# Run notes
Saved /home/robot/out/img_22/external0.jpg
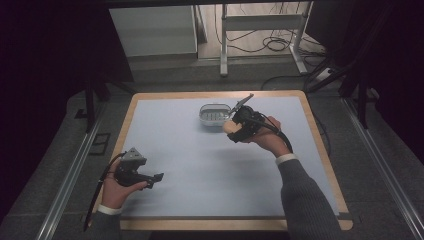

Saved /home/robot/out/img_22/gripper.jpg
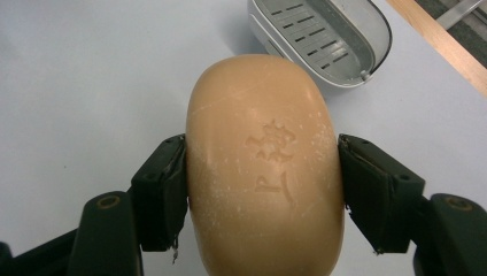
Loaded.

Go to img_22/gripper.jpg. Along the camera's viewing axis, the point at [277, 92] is 8.6 centimeters out.
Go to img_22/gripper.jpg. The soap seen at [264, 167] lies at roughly 7.6 centimeters from the camera.
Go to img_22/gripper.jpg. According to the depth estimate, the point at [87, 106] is 21.7 centimeters from the camera.
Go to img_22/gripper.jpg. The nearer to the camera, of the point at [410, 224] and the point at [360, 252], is the point at [410, 224].
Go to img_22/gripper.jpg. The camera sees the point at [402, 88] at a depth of 26.0 centimeters.
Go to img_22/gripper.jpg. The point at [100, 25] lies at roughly 23.9 centimeters from the camera.
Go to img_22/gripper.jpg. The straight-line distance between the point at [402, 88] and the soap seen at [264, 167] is 25.2 centimeters.
